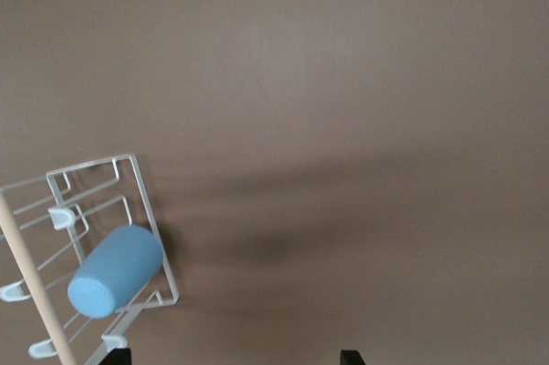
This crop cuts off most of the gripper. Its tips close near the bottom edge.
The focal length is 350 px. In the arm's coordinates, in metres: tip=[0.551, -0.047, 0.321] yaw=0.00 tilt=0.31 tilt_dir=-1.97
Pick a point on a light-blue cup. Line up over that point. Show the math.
Light-blue cup: at (126, 259)
Spot straight below the gripper: (282, 179)
Offset right in the picture ≈ -0.172 m
Offset up in the picture ≈ -0.068 m
Picture right, in the arm's axes = (cos(yaw), sin(yaw)) = (cos(0.00), sin(0.00)) = (1.000, 0.000)
Picture up, in the arm's axes = (-sin(yaw), cos(yaw)) = (0.000, 1.000)
Move = offset right × picture right + offset up × picture up = -0.172 × (1.000, 0.000) + (-0.068) × (0.000, 1.000) = (-0.172, -0.068) m
Goal = tip + move = (0.551, -0.047) + (-0.172, -0.068) = (0.379, -0.115) m
Length of the move = √((-0.172)² + (-0.068)²) = 0.185 m
Lined up to begin with (within 0.02 m)? 0.185 ≥ 0.02, so no
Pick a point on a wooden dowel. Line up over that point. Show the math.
Wooden dowel: at (3, 213)
Spot straight below the gripper: (282, 179)
Offset right in the picture ≈ -0.253 m
Offset up in the picture ≈ 0.009 m (measured parallel to the ground, though from here the point appears below the landing spot)
Picture right, in the arm's axes = (cos(yaw), sin(yaw)) = (cos(0.00), sin(0.00)) = (1.000, 0.000)
Picture up, in the arm's axes = (-sin(yaw), cos(yaw)) = (0.000, 1.000)
Move = offset right × picture right + offset up × picture up = -0.253 × (1.000, 0.000) + 0.009 × (0.000, 1.000) = (-0.253, 0.009) m
Goal = tip + move = (0.551, -0.047) + (-0.253, 0.009) = (0.298, -0.038) m
Length of the move = √((-0.253)² + 0.009²) = 0.253 m
Lined up to begin with (within 0.02 m)? 0.253 ≥ 0.02, so no
